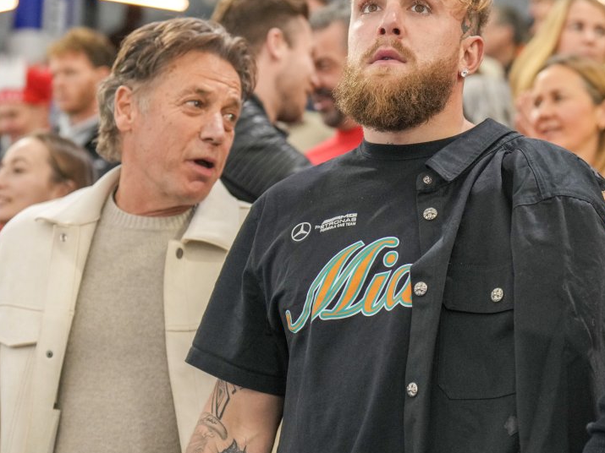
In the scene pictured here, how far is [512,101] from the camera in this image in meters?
6.06

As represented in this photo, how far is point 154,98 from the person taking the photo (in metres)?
3.86

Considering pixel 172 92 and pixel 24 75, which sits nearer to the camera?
pixel 172 92

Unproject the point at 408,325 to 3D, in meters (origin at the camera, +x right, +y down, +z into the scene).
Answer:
(0.22, 0.21, 2.70)

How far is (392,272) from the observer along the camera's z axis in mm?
2772

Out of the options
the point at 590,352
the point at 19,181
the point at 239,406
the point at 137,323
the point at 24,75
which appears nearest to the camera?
the point at 590,352

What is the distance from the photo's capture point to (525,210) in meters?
2.74

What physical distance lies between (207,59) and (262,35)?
3.22 feet

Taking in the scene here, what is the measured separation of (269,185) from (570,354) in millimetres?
1700

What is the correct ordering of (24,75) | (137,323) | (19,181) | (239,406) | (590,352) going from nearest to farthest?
1. (590,352)
2. (239,406)
3. (137,323)
4. (19,181)
5. (24,75)

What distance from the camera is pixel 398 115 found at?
295 cm

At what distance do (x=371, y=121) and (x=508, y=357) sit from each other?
0.67 meters

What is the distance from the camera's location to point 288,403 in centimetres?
287

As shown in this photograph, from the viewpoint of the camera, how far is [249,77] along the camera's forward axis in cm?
404

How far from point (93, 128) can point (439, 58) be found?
349 centimetres

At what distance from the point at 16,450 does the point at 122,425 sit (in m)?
0.29

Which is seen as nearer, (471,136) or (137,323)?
(471,136)

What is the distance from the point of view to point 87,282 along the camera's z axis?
148 inches

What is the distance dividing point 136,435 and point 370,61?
3.99 feet

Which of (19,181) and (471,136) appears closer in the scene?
(471,136)

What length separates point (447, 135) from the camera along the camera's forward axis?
2994 millimetres

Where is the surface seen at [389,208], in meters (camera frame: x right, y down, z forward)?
(0.19, -0.04, 2.88)

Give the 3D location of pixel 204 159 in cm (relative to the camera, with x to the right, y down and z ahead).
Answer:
(-28, -19, 379)
